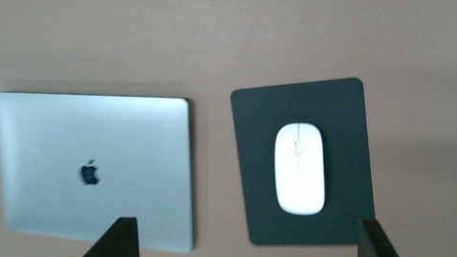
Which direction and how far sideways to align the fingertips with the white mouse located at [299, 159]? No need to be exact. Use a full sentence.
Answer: Lining my fingers up with the white mouse located at [299, 159] takes a sideways move of 0.04 m to the right.
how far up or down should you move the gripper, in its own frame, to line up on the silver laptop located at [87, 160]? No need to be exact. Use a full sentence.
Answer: The up/down offset of the silver laptop located at [87, 160] from the tool axis, in the end effector's frame, is 0.06 m down.
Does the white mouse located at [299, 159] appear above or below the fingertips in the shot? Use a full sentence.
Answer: In the shot, the white mouse located at [299, 159] is above the fingertips.
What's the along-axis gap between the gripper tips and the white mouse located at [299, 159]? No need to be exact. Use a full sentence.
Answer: The fingertips would come level with the white mouse located at [299, 159] after a forward move of 0.28 m.
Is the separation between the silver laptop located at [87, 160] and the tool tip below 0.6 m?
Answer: yep
